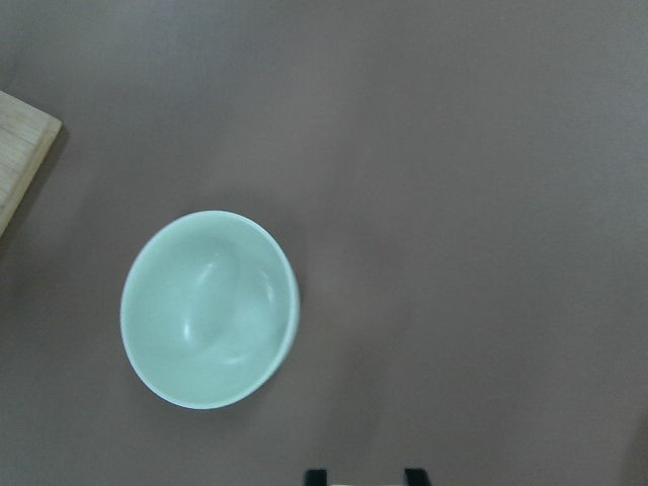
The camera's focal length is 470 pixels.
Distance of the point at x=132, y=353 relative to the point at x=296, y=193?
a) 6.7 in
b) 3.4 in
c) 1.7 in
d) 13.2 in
a)
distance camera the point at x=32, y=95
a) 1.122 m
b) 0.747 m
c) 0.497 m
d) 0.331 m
c)
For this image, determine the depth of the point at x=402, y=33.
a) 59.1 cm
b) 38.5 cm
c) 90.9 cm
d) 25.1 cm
b)
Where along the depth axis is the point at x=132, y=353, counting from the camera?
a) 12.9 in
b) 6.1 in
a)
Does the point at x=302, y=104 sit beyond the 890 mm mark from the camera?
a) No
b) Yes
a)
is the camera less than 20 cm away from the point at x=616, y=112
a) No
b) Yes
a)
